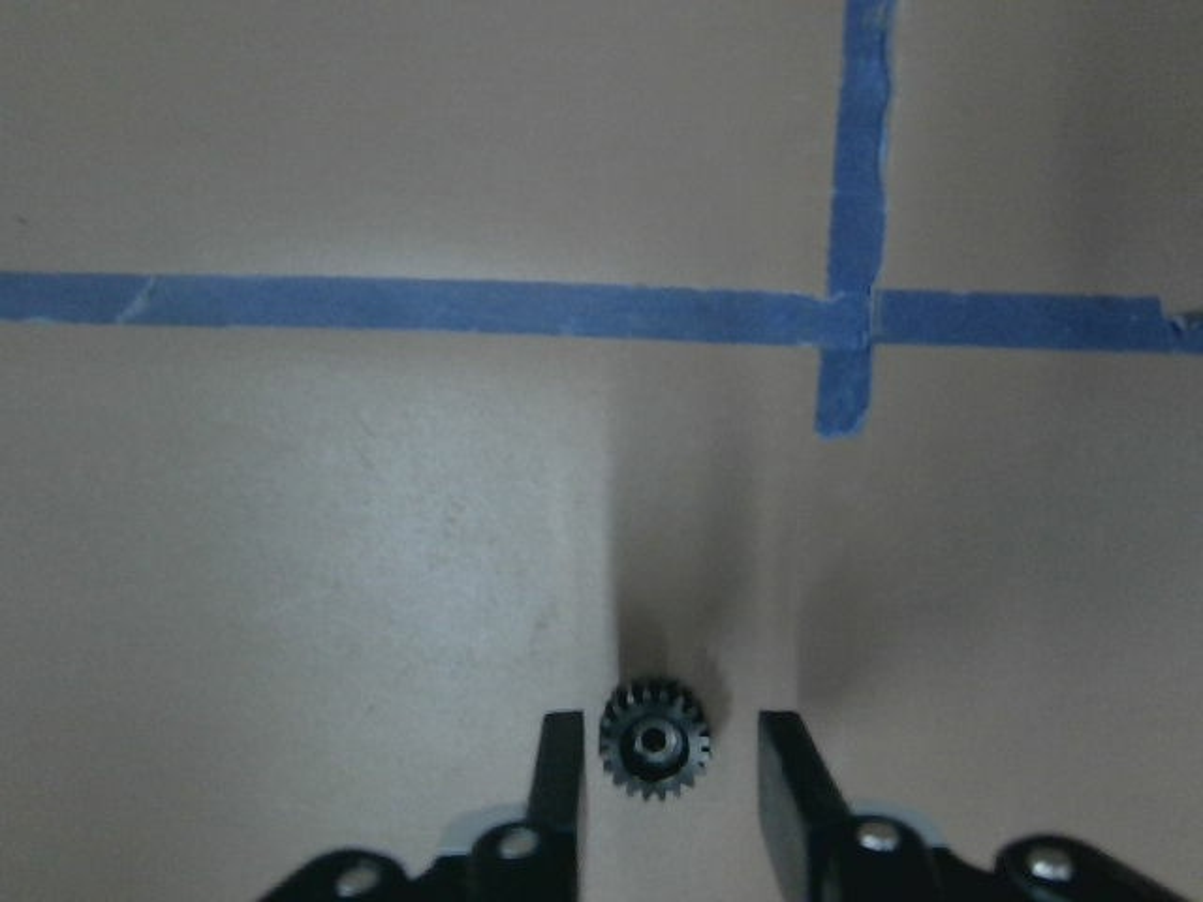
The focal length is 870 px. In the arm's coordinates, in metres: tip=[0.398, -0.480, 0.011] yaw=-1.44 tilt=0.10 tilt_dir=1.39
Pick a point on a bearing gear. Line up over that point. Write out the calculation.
Bearing gear: pixel (653, 746)
Where the gripper would land: (671, 739)
Gap right in the picture ~ -0.003 m
Gap up in the picture ~ -0.002 m
Picture right, in the arm's axes = (cos(yaw), sin(yaw)) = (cos(-1.44), sin(-1.44)) = (0.130, -0.991)
Picture up, in the arm's axes = (-sin(yaw), cos(yaw)) = (0.991, 0.130)
Move = gap right * picture right + gap up * picture up = -0.003 * (0.130, -0.991) + (-0.002) * (0.991, 0.130) = (-0.002, 0.003) m
Target = tip + move = (0.398, -0.480) + (-0.002, 0.003) = (0.396, -0.477) m
Distance to move = sqrt((-0.002)**2 + 0.003**2) = 0.004 m
Lined up already (within 0.02 m)? 0.004 < 0.02, so yes
